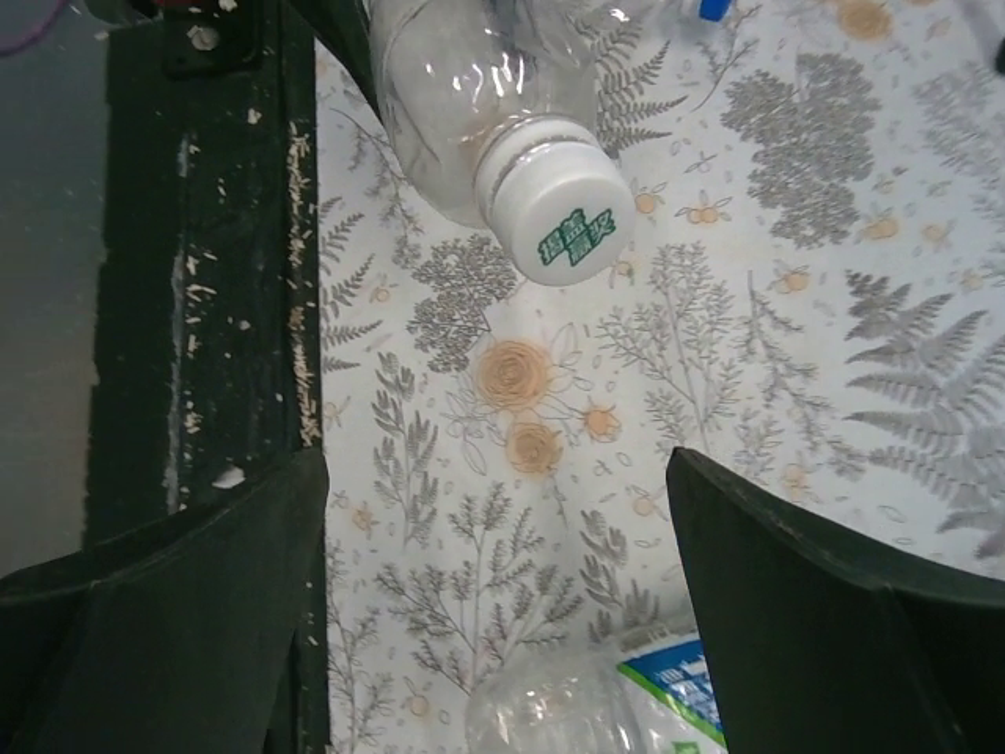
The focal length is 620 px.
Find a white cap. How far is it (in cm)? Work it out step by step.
Location: (566, 220)
Edge pixels: (511, 132), (600, 270)
Size in the image = sqrt((600 - 511)^2 + (270 - 132)^2) = 164 px
Physical size: about 3.5 cm
Distance = focal length * physical size / size in the image = 620 * 3.5 / 164 = 13.2 cm
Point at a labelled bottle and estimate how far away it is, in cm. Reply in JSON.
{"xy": [628, 699], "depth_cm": 23.6}
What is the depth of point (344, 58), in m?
0.201
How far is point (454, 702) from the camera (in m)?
0.299
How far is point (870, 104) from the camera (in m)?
0.359
